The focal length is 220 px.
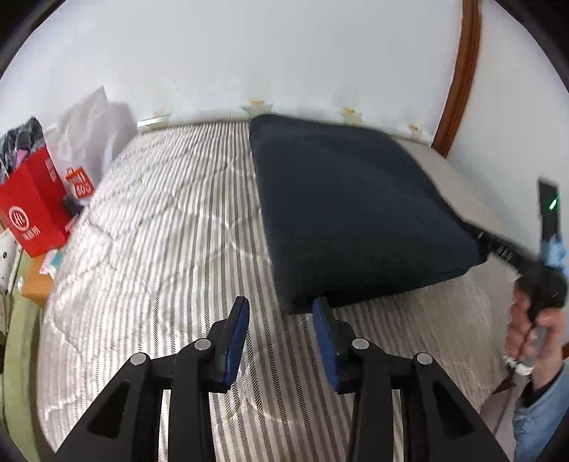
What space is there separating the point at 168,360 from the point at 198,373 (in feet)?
0.063

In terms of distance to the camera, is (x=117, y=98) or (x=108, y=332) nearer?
(x=108, y=332)

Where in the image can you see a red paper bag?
(31, 213)

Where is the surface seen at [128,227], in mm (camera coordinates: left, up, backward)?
(192, 7, -219)

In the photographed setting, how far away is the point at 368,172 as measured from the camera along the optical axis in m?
0.233

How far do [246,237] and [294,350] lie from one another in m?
0.123

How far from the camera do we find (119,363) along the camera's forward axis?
0.115 m

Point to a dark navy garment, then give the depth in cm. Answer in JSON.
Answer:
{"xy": [355, 213], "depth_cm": 18.4}

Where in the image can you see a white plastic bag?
(88, 134)

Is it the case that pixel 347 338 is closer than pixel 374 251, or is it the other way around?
pixel 347 338

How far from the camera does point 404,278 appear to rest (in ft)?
0.516

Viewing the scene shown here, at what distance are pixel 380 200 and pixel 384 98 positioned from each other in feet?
1.721

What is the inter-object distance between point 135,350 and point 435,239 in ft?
0.956

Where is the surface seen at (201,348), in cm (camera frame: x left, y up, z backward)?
(3.1, -4.3, -6.8)

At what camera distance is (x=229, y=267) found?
0.647ft

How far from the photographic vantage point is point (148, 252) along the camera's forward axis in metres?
0.197

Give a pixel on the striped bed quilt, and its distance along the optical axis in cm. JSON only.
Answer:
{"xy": [159, 231], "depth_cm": 21.9}

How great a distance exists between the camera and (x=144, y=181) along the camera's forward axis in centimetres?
28.6

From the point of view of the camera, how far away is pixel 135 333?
0.138 metres

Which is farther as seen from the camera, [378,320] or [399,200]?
[399,200]

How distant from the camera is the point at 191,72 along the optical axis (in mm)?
389
